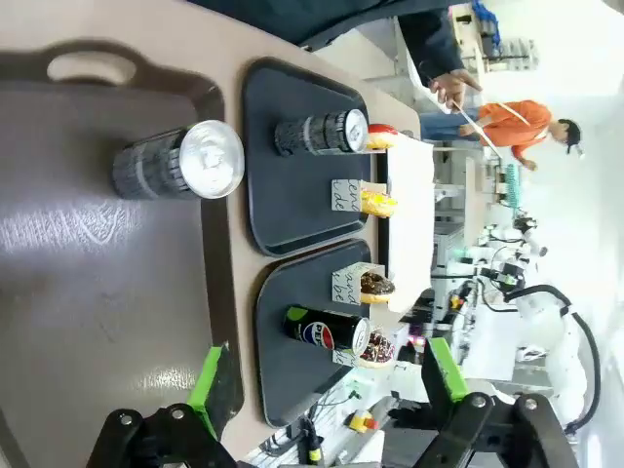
what is distance of point [275, 111] to the camera
Roughly is fine. Answer in a sentence.
Measured from the camera, point [275, 111] is 44 cm away.
Estimate the camera's range to point [236, 181]. Roughly is fine. Answer in a sentence.
Relative to the camera, point [236, 181] sits at a depth of 24 cm.
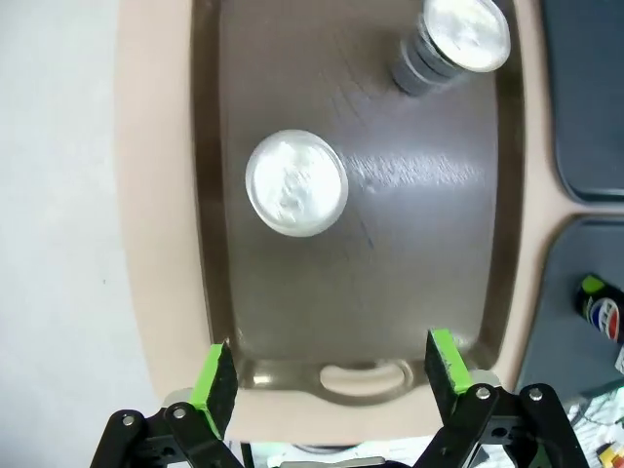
what is distance of point [427, 408] to the camera
Roughly is fine. Answer in a sentence.
Measured from the camera, point [427, 408] is 37 cm away.
Estimate the camera's range to point [545, 41]. Roughly is fine. Answer in a sentence.
Relative to the camera, point [545, 41] sits at a depth of 26 cm.
